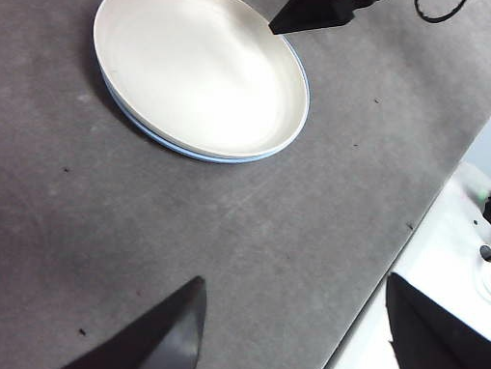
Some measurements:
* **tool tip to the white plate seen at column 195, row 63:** 361 millimetres
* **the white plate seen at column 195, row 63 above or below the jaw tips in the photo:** above
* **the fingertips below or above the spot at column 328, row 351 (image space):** above
